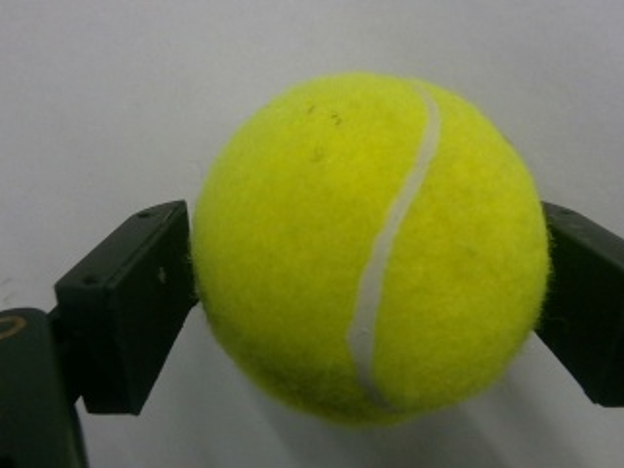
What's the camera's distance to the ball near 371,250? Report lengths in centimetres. 5.1 cm
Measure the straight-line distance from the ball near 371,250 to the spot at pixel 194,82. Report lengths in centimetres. 10.3 cm
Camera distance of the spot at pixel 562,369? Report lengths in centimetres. 11.1 cm
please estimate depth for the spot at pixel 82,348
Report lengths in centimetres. 6.7 cm
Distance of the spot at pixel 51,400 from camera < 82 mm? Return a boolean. true
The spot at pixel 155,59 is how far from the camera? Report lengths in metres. 0.133 m
